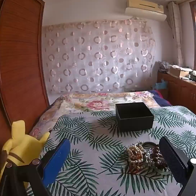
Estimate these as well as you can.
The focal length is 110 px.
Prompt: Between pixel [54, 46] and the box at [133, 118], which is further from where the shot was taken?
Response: Pixel [54, 46]

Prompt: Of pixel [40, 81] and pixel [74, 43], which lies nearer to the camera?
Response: Pixel [40, 81]

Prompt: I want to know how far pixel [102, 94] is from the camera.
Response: Approximately 1.59 m

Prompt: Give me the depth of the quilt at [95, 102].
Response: Approximately 1.35 m

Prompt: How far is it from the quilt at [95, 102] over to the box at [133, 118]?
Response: Approximately 1.01 m

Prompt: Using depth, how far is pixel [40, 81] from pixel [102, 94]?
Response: Approximately 0.87 m

